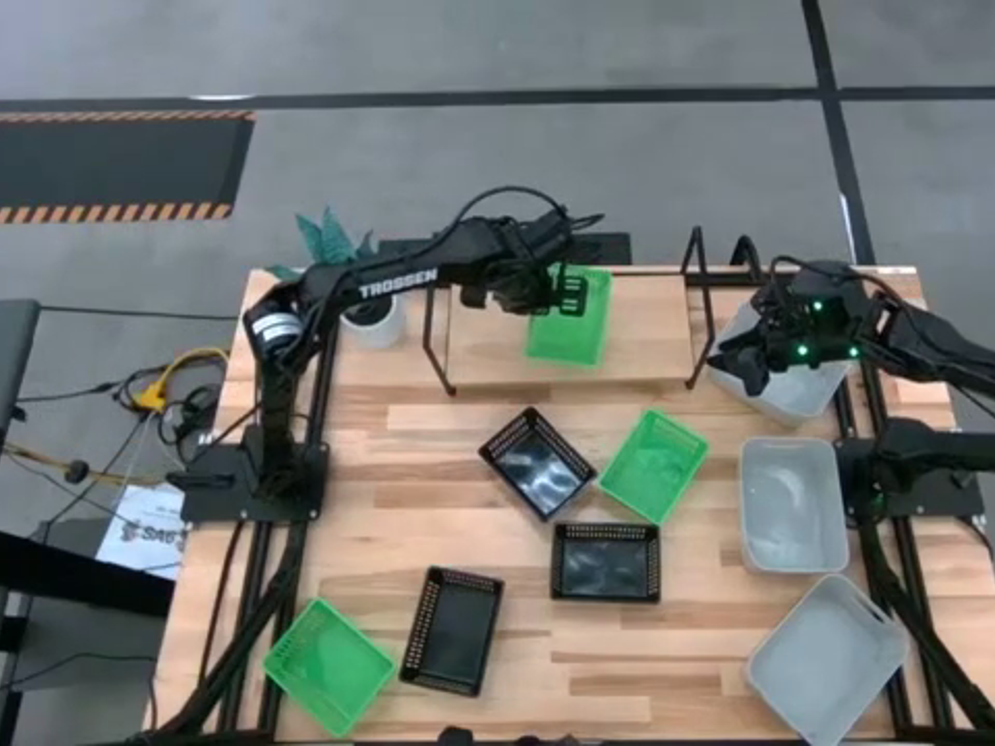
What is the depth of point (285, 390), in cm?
80.0
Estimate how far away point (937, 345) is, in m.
0.719
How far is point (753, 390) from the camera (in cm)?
80.3
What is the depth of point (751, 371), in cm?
79.3
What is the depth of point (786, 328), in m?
0.815
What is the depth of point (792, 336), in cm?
82.1
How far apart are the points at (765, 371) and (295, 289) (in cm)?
55.9
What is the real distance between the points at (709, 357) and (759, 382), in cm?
10.5
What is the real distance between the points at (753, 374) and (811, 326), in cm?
9.8
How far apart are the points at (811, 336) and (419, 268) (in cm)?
47.4
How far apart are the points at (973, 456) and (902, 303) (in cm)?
22.5
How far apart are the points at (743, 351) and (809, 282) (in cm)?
10.9
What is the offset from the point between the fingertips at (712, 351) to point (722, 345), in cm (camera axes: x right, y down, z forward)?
1.7, -0.9, 1.3
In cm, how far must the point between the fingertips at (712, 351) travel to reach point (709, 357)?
3.4
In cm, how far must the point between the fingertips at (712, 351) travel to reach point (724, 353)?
5.5
